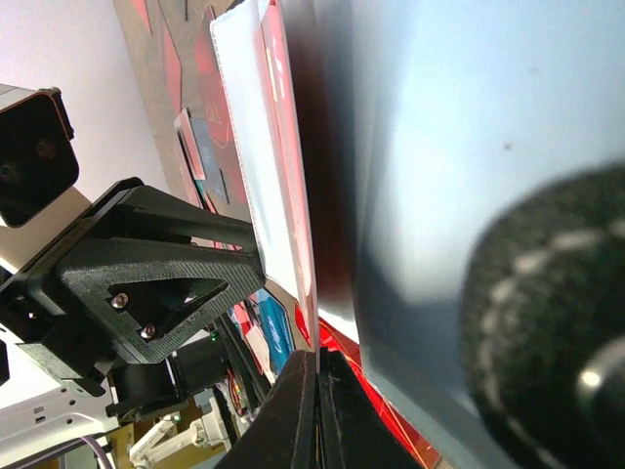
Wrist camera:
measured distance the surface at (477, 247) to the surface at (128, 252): 5.6 in.
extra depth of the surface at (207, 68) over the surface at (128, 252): 1.4 in.
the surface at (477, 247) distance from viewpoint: 2.4 in.
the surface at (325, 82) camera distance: 3.5 in.
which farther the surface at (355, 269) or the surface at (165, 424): The surface at (165, 424).
